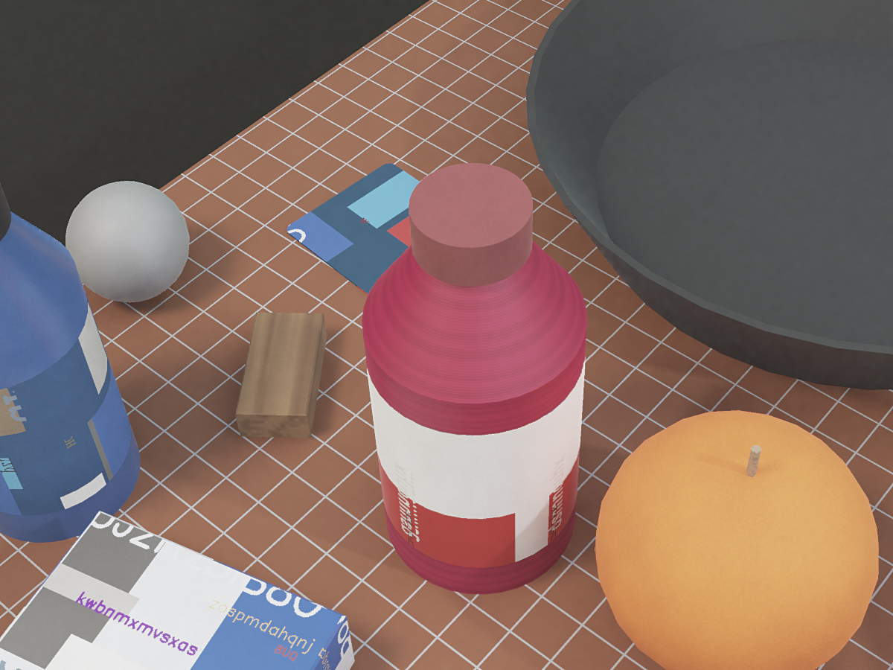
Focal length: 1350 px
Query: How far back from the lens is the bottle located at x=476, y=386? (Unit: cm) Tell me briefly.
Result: Roughly 33.4cm.
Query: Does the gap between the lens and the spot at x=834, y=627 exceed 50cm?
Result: no
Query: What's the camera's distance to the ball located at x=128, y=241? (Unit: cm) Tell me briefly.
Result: Estimated at 45.8cm.
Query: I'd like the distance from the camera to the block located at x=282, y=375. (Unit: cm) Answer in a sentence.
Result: The camera is 44.6cm from the block located at x=282, y=375.
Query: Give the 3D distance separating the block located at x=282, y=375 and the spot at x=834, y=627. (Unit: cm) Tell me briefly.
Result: Just about 19.4cm.
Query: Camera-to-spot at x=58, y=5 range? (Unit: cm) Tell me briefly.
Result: 71.8cm from the camera.
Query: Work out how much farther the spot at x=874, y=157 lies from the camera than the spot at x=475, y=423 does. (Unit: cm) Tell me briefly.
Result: Roughly 17.9cm farther from the camera.
